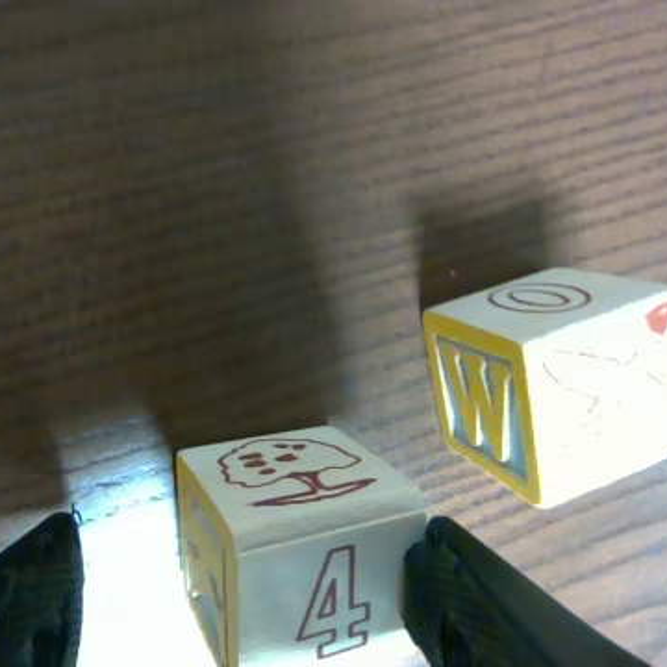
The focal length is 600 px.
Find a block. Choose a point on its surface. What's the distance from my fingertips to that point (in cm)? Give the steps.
Where the fingertips would meet: at (245, 547), depth ≈ 9.5 cm
Block: at (556, 349), depth ≈ 8.9 cm
Ahead = object depth - fingertip depth = 8.9 - 9.5 = -0.6 cm
Right of the fingertips ≈ 4.6 cm
Down from the fingertips ≈ -3.1 cm
Distance = sqrt(ahead^2 + right^2 + down^2) = sqrt((-0.6)^2 + 4.6^2 + (-3.1)^2) = 5.6 cm
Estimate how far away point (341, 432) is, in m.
0.116
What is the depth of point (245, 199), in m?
0.102
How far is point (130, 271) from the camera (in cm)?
9.9
